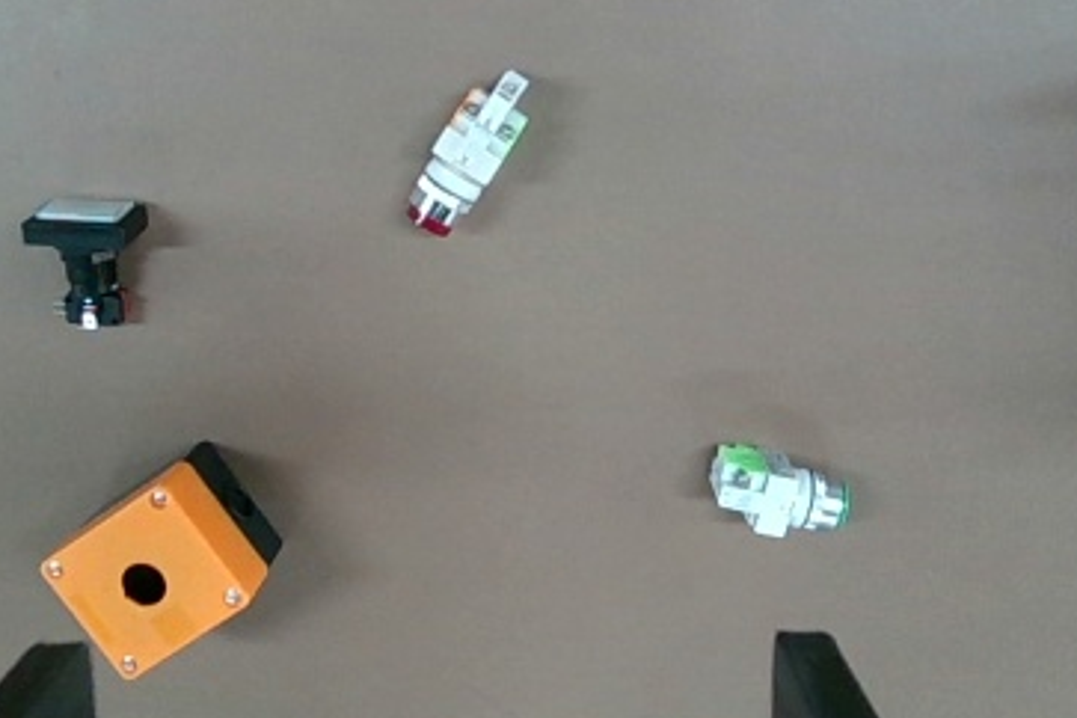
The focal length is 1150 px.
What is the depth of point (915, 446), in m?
0.572
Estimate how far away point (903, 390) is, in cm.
56.7
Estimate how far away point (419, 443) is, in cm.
58.8
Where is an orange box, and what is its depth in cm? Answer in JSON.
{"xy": [170, 565], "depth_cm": 53.5}
